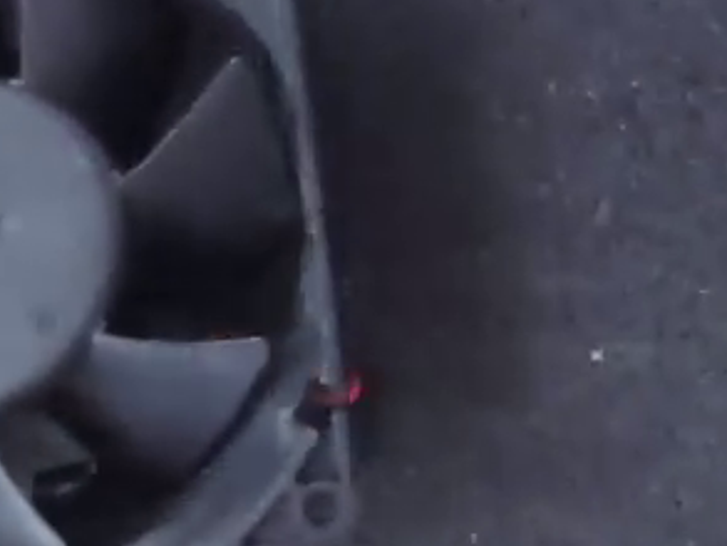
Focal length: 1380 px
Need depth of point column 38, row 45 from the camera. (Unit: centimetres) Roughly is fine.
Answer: 17 centimetres
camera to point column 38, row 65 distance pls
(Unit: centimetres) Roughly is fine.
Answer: 17 centimetres
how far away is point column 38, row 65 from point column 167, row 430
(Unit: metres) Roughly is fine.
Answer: 0.05 metres
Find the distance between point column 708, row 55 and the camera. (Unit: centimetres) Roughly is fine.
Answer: 21 centimetres
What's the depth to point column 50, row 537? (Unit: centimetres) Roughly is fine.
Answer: 17 centimetres
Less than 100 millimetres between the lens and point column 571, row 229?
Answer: no
